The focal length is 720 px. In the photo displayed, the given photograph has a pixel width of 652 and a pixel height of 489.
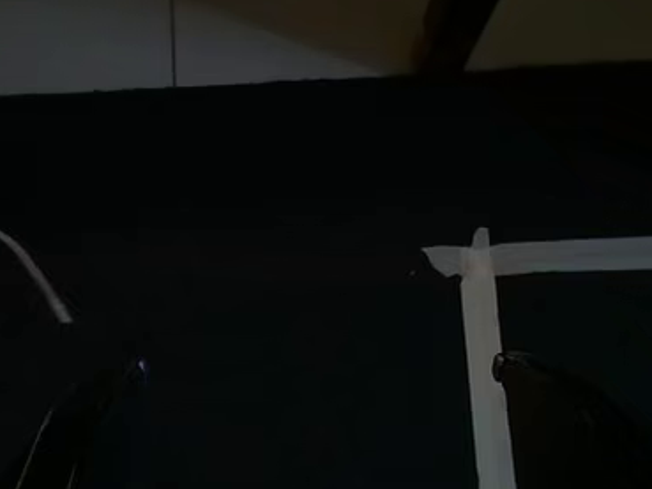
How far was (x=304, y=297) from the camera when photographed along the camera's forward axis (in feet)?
2.322

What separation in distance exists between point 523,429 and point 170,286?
0.624m

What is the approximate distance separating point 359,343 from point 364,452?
104 mm

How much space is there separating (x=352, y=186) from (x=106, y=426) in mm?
665

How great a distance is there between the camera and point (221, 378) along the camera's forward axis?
683mm

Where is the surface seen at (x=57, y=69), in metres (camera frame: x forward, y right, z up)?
(0.757, -0.290, 0.188)

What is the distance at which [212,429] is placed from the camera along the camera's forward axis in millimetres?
671

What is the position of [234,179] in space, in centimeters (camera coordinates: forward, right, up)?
(73.4, -9.5, 6.7)

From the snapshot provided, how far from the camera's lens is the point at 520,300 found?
722 mm

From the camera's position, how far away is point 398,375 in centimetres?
69.7

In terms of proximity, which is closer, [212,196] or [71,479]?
[71,479]

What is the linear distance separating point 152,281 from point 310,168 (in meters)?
0.197

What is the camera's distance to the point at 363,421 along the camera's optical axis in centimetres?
68.4

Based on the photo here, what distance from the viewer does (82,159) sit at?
728mm

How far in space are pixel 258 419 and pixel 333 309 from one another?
0.128 metres

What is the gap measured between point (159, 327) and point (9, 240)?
0.585 feet

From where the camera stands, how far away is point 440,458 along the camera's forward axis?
683 mm

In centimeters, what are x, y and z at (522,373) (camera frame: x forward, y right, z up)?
(10.6, 2.8, -1.9)

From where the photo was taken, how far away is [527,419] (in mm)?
102

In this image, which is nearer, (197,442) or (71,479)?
(71,479)
